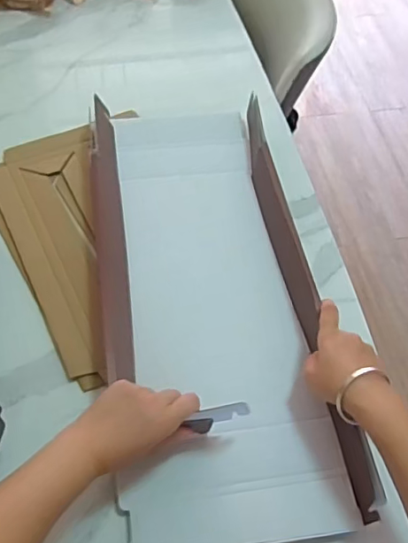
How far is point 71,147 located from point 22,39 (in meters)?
0.304

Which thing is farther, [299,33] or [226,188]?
[299,33]

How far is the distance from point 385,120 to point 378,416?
1.703 m

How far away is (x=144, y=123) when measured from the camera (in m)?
0.837

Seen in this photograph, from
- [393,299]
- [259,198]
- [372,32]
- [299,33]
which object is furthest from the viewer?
[372,32]

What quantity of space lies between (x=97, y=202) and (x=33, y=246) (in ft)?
0.364

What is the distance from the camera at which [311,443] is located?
568mm

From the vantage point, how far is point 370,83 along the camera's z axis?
6.714 feet

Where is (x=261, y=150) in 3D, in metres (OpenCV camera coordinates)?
(0.080, -0.169, 0.747)

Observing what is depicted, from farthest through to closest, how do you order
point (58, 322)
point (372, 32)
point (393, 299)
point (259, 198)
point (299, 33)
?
point (372, 32) > point (393, 299) > point (299, 33) > point (259, 198) > point (58, 322)

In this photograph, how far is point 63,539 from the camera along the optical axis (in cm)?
50.8

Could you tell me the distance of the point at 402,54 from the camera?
2146 mm

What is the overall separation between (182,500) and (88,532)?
104 mm

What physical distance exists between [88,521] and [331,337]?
0.324m

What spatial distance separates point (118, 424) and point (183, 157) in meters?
0.468

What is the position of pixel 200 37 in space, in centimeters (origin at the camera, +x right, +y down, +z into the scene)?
(-0.9, -44.2, 100.9)

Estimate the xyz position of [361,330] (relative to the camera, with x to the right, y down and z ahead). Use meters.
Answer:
(0.200, 0.077, 0.664)

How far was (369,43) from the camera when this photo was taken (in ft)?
7.128

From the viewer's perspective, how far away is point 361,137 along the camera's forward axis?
1.918 meters

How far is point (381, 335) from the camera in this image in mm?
1508

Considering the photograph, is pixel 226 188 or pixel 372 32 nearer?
pixel 226 188

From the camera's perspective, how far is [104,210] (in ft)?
2.240

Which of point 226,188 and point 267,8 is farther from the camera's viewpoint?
point 267,8
